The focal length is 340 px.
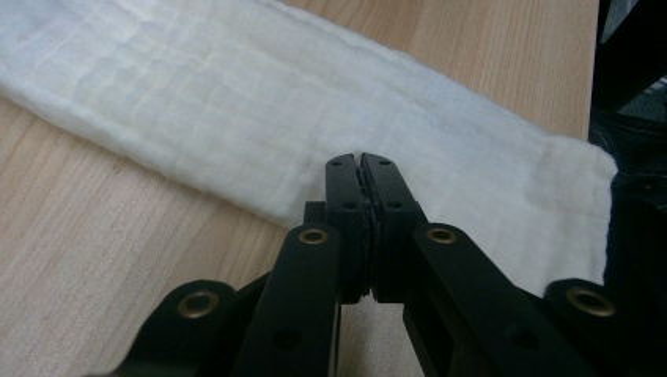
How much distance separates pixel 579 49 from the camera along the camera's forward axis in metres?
0.153

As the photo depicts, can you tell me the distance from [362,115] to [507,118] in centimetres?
5.1

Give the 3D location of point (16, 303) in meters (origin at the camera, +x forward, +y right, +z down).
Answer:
(0.093, -0.087, 0.032)

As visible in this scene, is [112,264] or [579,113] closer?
[112,264]

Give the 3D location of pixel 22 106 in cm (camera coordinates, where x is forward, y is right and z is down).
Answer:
(10.9, -10.0, -2.7)

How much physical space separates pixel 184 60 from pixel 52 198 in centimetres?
6.0

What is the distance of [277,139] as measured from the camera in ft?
0.341

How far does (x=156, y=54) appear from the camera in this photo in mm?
118

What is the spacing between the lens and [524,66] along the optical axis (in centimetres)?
14.5

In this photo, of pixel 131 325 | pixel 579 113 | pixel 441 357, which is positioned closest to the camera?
pixel 441 357

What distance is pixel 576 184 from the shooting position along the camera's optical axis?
110 millimetres

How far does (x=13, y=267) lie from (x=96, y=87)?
0.194ft

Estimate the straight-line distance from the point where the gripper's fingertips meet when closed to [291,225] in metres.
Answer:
0.026

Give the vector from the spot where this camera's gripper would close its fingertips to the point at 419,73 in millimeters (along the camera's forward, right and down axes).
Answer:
(6, 20, -42)

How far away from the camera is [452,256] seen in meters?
0.066

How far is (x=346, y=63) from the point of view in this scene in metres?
0.115

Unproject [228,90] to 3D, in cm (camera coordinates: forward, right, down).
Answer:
(11.0, -3.4, -3.2)

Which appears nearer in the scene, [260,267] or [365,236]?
[365,236]

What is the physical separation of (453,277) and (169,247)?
0.083 m

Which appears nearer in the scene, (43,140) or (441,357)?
(441,357)

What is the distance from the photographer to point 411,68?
0.385 feet

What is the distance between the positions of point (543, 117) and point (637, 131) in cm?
20.0

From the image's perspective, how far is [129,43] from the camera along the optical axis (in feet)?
0.386

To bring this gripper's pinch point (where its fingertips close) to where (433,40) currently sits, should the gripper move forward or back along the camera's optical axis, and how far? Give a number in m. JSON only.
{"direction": "forward", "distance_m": 0.030}

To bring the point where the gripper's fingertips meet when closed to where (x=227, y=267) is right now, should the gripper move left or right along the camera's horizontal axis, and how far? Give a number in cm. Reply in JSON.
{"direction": "left", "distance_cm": 4.2}

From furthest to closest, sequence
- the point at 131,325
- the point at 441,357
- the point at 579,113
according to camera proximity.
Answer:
the point at 579,113, the point at 131,325, the point at 441,357

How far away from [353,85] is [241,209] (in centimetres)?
5.4
